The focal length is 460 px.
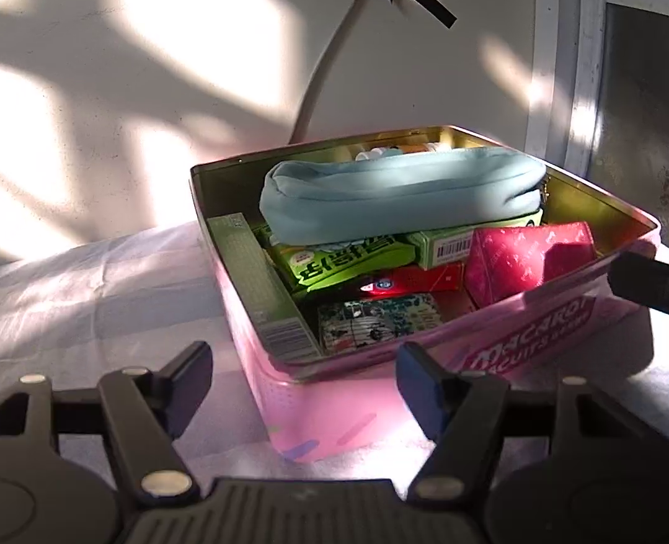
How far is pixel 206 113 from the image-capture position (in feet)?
1.455

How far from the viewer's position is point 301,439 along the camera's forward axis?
218 millimetres

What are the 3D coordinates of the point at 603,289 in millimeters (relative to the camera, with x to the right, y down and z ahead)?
(175, 14, 265)

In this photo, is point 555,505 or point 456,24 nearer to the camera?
point 555,505

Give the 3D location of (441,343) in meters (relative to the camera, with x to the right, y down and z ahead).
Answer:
(0.051, 0.034, 0.215)

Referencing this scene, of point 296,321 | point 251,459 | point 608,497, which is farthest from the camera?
point 296,321

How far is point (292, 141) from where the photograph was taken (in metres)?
0.499

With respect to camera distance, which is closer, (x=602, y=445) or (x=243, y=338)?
(x=602, y=445)

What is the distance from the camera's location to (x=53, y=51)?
34.3 centimetres

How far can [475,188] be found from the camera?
0.314 m

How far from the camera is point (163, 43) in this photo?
1.269 ft

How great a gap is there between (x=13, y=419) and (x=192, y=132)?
42.0 centimetres

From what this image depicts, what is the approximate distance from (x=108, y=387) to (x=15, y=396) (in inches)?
0.83

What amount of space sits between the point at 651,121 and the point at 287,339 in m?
0.548

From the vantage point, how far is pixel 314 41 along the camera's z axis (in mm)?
448

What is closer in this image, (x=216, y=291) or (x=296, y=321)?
(x=296, y=321)

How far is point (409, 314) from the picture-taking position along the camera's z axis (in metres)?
0.293

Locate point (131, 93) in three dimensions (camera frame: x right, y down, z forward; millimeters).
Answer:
(-198, -175, 399)

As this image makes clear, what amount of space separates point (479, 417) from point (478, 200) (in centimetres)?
25.7

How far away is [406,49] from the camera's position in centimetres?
49.4

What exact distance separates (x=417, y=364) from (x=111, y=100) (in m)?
0.413

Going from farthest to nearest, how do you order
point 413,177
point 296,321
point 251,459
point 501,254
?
1. point 413,177
2. point 501,254
3. point 296,321
4. point 251,459

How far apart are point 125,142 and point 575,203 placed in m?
0.437
